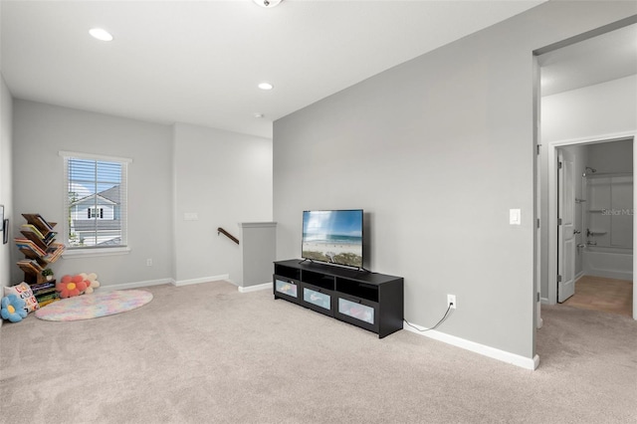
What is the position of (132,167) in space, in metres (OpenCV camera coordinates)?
(-2.95, -0.70, 5.05)

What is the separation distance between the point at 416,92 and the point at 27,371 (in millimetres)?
3899

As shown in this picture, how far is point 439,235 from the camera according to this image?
2873mm

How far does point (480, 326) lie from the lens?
2580mm

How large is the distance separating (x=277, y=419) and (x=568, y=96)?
4.57m

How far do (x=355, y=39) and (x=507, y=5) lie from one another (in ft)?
3.70

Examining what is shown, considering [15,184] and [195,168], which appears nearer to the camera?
[15,184]

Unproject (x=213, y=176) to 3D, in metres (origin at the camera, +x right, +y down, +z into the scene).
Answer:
(-1.86, -0.62, 5.62)

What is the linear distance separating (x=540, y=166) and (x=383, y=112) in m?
2.24

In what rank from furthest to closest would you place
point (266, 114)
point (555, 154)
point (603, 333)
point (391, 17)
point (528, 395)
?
point (266, 114) > point (555, 154) > point (603, 333) > point (391, 17) > point (528, 395)

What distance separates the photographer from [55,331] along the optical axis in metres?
3.08

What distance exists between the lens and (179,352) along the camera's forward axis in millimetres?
2609

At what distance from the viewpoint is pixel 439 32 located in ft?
8.62

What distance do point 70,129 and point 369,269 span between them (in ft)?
15.1

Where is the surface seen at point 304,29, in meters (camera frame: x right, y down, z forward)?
(-0.12, -1.49, 2.59)

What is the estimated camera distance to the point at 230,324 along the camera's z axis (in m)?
3.26

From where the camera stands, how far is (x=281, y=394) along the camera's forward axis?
199 centimetres

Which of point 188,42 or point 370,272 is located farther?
point 370,272

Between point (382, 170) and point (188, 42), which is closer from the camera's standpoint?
point (188, 42)

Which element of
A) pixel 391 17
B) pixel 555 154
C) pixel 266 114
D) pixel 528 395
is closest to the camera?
pixel 528 395

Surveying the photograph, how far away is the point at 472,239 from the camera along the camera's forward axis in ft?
8.69

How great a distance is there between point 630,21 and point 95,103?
5.50 metres

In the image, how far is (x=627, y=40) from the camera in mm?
2699
